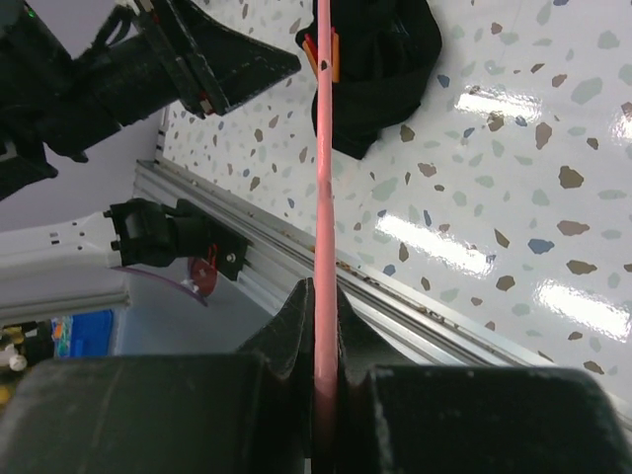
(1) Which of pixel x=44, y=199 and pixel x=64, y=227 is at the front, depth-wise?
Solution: pixel x=64, y=227
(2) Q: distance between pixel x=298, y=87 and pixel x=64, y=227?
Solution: approx. 13.4 inches
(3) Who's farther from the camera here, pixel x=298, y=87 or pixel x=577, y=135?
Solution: pixel x=298, y=87
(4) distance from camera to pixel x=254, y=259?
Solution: approx. 22.0 inches
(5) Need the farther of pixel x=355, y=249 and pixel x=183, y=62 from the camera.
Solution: pixel x=355, y=249
